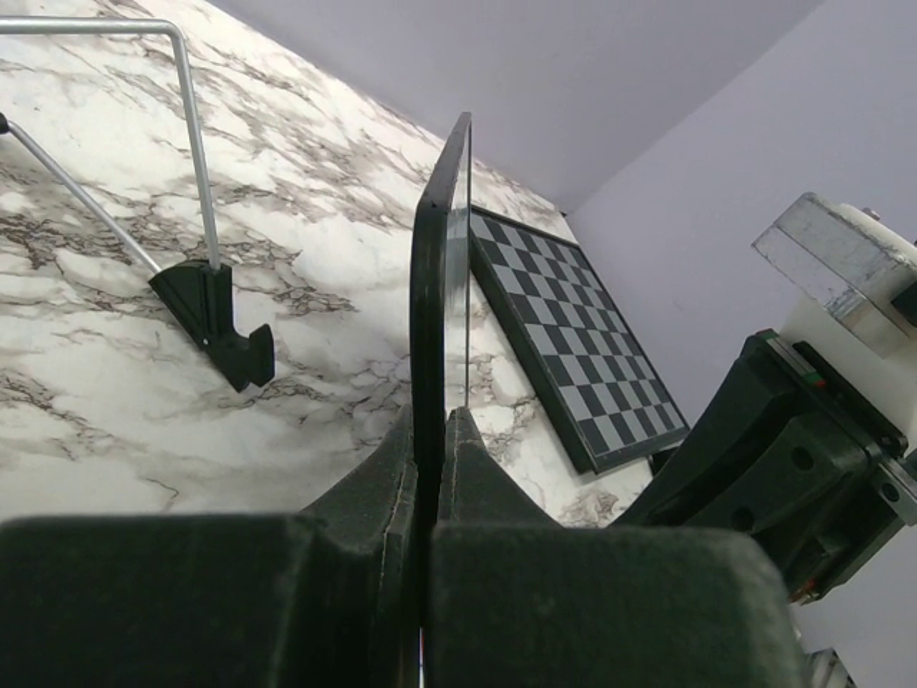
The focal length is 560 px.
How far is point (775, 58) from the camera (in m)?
0.804
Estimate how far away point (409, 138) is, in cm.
65.4
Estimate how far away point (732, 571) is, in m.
0.031
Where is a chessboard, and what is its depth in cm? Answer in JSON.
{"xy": [612, 412], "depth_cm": 58.3}
